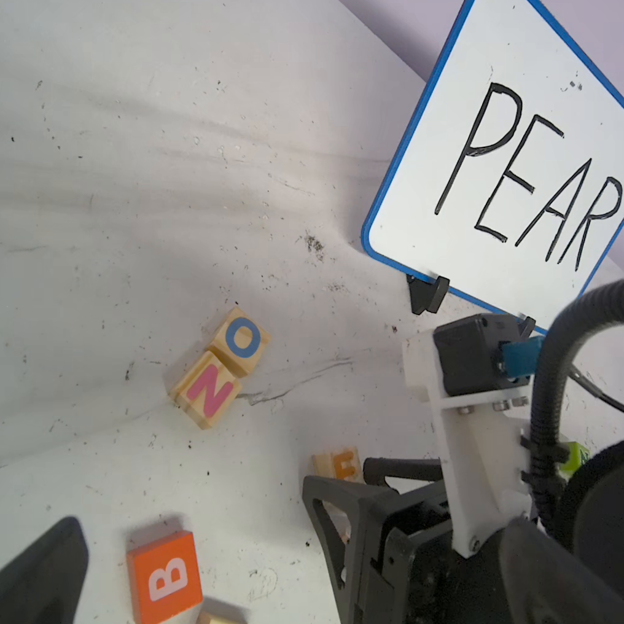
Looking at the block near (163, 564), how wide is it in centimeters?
3.1 cm
